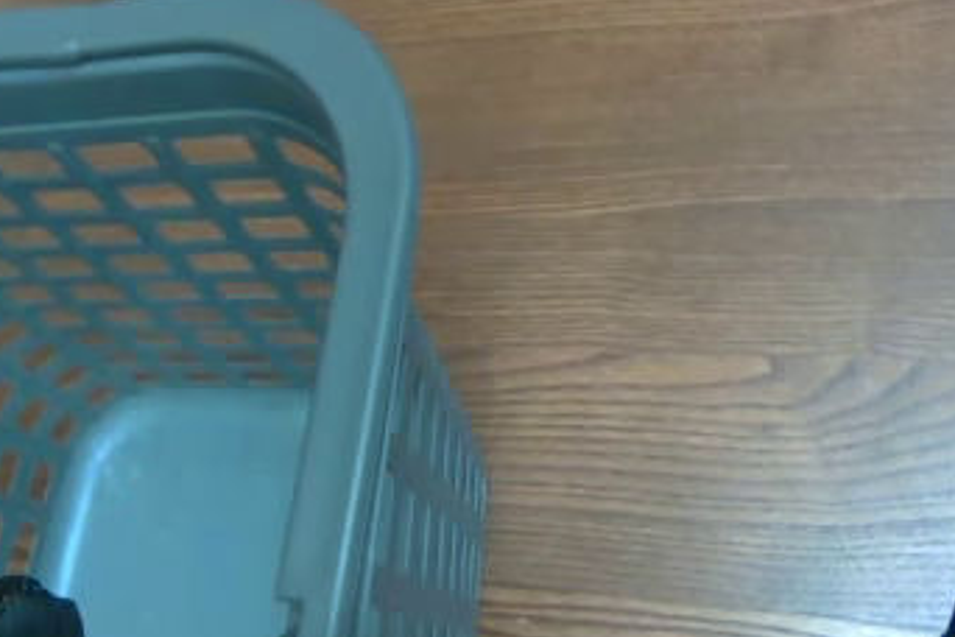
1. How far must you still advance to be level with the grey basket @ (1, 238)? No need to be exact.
It's 10 inches.
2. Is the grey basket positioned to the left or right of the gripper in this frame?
Hmm, left.
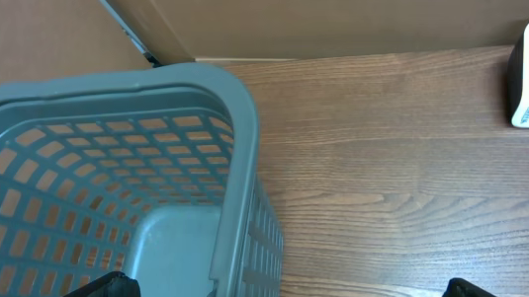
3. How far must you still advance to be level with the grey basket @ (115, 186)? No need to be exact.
It's 12 inches.
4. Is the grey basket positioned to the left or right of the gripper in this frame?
Hmm, left.
